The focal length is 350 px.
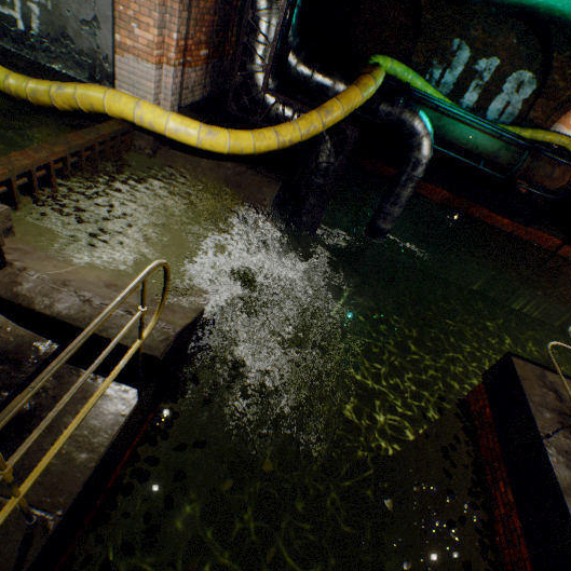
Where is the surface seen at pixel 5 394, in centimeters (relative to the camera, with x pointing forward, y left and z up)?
(276, 217, -85)

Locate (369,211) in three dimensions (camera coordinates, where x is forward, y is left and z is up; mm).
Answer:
(14747, -3632, 3177)

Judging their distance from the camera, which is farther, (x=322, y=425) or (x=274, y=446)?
(x=322, y=425)

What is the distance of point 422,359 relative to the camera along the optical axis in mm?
12666

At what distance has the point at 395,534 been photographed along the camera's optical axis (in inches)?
258

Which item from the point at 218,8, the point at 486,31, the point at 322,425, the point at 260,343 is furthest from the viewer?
the point at 486,31

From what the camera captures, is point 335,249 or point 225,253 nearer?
point 225,253

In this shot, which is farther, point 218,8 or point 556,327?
point 556,327

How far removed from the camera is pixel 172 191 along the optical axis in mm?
6029

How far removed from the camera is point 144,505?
6.08 meters

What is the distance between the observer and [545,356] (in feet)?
49.2

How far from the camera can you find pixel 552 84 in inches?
482

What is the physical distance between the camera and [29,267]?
3.55 m

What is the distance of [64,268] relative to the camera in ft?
12.7

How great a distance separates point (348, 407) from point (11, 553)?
8595 mm

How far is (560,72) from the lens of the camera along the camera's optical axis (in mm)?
11820

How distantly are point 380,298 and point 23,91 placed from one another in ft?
41.0

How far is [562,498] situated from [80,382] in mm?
4999

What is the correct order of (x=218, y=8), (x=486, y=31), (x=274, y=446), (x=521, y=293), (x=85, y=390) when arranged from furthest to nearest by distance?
(x=521, y=293), (x=486, y=31), (x=274, y=446), (x=218, y=8), (x=85, y=390)

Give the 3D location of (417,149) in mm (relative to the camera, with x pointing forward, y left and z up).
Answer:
(7965, -3062, 3140)

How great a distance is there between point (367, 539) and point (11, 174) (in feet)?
28.1

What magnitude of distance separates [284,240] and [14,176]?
503 cm

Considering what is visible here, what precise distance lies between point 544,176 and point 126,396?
13.1 metres
